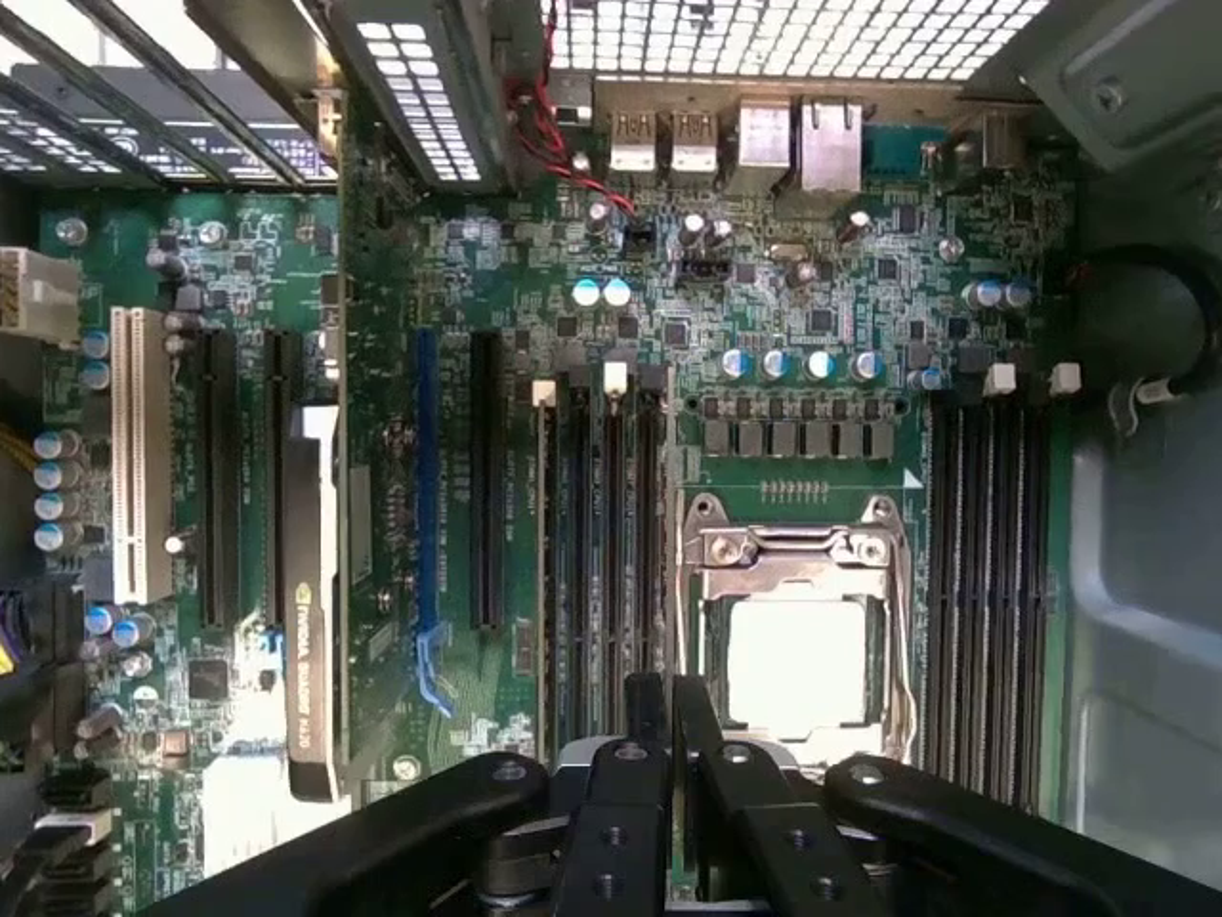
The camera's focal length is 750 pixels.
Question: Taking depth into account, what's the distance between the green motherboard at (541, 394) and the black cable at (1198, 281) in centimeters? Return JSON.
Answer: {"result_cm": 17.2}

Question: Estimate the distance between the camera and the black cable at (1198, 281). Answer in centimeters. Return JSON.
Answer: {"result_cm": 18.8}

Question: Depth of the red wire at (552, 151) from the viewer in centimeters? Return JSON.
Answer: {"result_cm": 21.7}

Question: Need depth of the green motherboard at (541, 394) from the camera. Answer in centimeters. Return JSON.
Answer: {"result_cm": 21.3}

